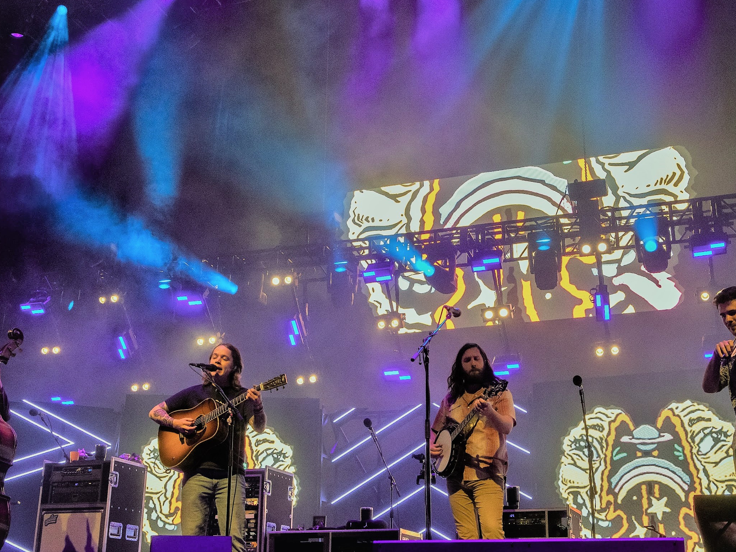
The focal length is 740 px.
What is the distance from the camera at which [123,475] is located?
7.11 m

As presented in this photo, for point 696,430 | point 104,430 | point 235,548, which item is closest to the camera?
point 235,548

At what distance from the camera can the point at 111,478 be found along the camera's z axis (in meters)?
6.89

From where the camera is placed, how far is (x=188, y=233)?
12.2 m

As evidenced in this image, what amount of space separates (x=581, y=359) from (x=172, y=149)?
7.25 metres

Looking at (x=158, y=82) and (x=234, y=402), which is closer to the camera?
(x=234, y=402)

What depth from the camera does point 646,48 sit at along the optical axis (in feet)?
34.2

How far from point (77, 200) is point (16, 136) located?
122 centimetres

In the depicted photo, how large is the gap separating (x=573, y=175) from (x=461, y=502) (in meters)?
8.45

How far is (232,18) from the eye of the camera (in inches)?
439

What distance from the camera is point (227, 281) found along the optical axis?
1182 centimetres

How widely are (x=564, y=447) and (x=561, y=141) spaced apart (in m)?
4.68

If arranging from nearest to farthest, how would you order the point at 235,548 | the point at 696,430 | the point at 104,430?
the point at 235,548 < the point at 696,430 < the point at 104,430

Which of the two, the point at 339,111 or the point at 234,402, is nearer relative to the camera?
the point at 234,402

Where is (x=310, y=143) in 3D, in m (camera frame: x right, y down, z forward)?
(-0.93, -2.14, 12.06)

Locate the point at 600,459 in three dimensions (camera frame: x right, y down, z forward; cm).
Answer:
(321, 255, 1019)

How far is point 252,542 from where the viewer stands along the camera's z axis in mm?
7145

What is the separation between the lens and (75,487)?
273 inches

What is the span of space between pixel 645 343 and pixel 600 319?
1.38m

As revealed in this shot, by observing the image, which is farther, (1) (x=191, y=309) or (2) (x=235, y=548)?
(1) (x=191, y=309)

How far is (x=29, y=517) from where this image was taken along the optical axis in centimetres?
1010

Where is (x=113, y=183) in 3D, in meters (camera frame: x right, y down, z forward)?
(-3.93, -1.43, 11.54)

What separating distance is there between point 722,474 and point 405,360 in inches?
196
